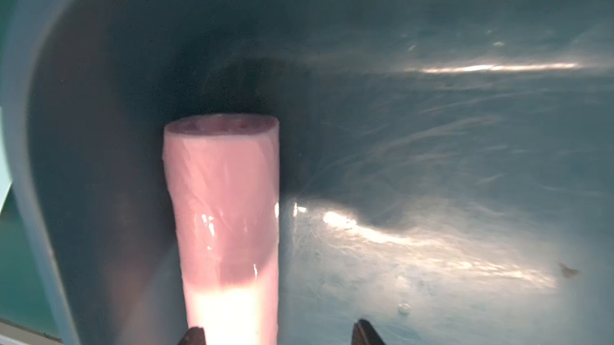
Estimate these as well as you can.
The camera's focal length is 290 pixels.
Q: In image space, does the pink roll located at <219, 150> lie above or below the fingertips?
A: above
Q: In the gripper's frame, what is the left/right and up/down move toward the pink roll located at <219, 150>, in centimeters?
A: 1.7 cm to the left; 5.0 cm up
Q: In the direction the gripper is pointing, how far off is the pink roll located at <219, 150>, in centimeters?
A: 1.9 cm
